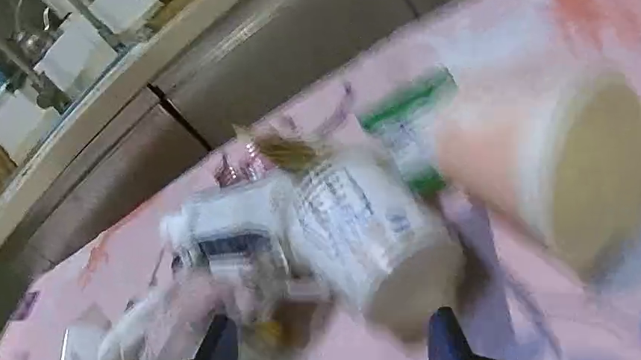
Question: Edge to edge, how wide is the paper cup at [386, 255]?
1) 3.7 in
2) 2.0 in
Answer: 2)

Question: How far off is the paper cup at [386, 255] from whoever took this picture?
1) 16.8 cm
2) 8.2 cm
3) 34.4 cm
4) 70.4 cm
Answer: 1)

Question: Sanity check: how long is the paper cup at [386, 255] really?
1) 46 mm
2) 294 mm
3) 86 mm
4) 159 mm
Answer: 3)

